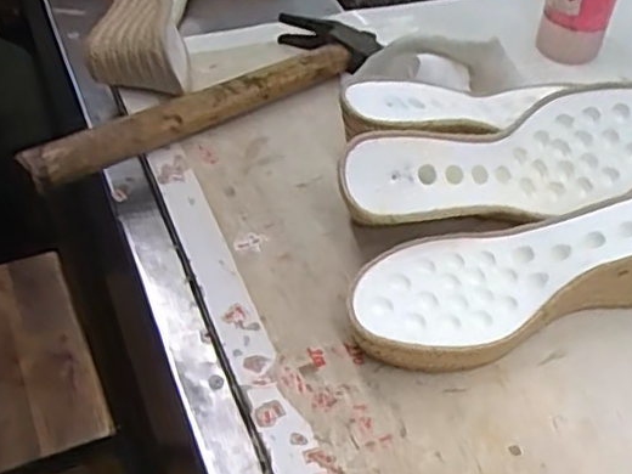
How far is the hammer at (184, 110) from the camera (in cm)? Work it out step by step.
Edges: (18, 161), (355, 27)
Actual span parallel to the image plane ≈ 27.8 cm
Apparent span = sqrt((355 - 18)^2 + (161 - 27)^2) = 363 px
Focal length ≈ 740 px
Distance = focal length * actual span / apparent span = 740 * 27.8 / 363 = 56.7 cm
